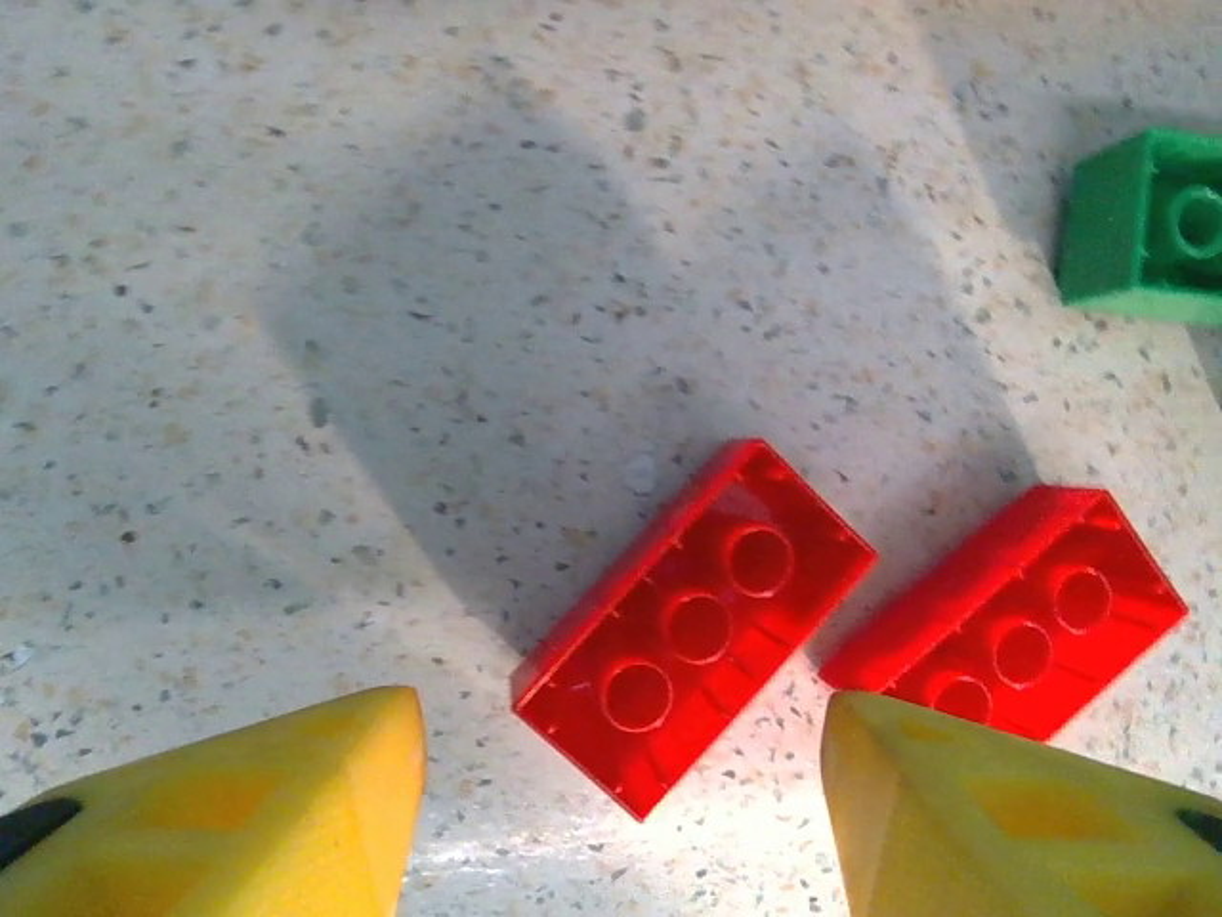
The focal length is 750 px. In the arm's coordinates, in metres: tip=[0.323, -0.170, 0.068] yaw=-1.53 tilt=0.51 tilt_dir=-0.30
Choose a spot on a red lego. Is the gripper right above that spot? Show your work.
Red lego: pixel (655, 660)
Going straight down, the gripper lands at: (580, 649)
Error right in the image ≈ 0.014 m
Error up in the image ≈ -0.003 m
Image right, in the arm's axes = (cos(yaw), sin(yaw)) = (cos(-1.53), sin(-1.53)) = (0.041, -0.999)
Image up, in the arm's axes = (-sin(yaw), cos(yaw)) = (0.999, 0.041)
Move = error right × image right + error up × image up = 0.014 × (0.041, -0.999) + (-0.003) × (0.999, 0.041) = (-0.002, -0.014) m
Target = tip + move = (0.323, -0.170) + (-0.002, -0.014) = (0.321, -0.184) m
Length of the move = √((-0.002)² + (-0.014)²) = 0.014 m
Lined up (within 0.02 m)? 0.014 < 0.02, so yes
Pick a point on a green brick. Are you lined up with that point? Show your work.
Green brick: pixel (1142, 211)
Going straight down, the gripper lands at: (580, 649)
Error right in the image ≈ 0.107 m
Error up in the image ≈ 0.081 m
Image right, in the arm's axes = (cos(yaw), sin(yaw)) = (cos(-1.53), sin(-1.53)) = (0.041, -0.999)
Image up, in the arm's axes = (-sin(yaw), cos(yaw)) = (0.999, 0.041)
Move = error right × image right + error up × image up = 0.107 × (0.041, -0.999) + 0.081 × (0.999, 0.041) = (0.085, -0.104) m
Target = tip + move = (0.323, -0.170) + (0.085, -0.104) = (0.408, -0.274) m
Length of the move = √(0.085² + (-0.104)²) = 0.134 m
Lined up (within 0.02 m)? 0.134 ≥ 0.02, so no
